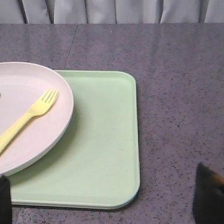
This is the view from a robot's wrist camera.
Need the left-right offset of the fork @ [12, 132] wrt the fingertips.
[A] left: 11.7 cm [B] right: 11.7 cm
A

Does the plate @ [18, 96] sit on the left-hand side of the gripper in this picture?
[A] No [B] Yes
B

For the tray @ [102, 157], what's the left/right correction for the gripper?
Right: 0.6 cm

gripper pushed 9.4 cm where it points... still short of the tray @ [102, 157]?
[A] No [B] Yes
B

